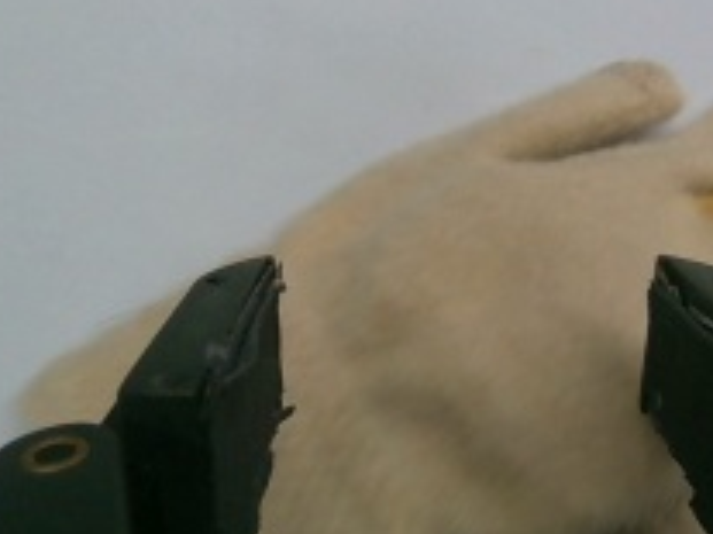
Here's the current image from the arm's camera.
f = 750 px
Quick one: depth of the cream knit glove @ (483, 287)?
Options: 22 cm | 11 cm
11 cm
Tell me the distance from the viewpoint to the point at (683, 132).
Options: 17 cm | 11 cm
17 cm
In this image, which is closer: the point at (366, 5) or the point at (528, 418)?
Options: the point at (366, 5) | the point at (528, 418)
the point at (528, 418)
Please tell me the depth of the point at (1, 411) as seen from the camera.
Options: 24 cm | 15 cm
15 cm
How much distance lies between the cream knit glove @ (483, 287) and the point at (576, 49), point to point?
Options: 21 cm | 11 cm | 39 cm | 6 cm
11 cm
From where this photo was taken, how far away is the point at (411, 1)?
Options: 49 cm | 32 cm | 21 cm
21 cm
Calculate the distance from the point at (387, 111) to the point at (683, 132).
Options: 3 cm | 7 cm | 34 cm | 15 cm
7 cm
